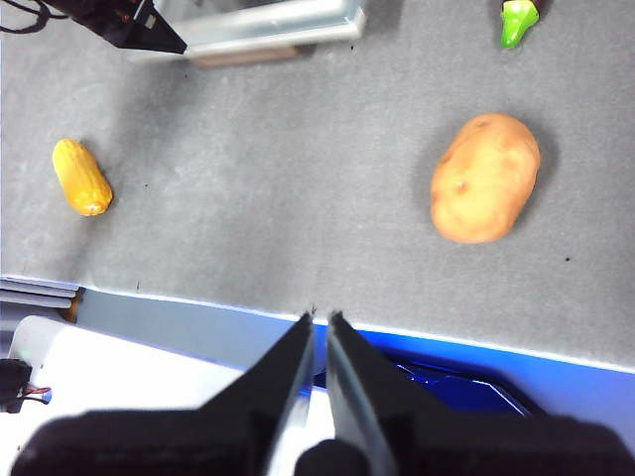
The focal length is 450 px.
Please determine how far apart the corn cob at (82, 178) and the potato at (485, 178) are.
~45.2 cm
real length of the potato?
~9.1 cm
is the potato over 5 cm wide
yes
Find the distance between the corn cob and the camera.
~52.2 cm
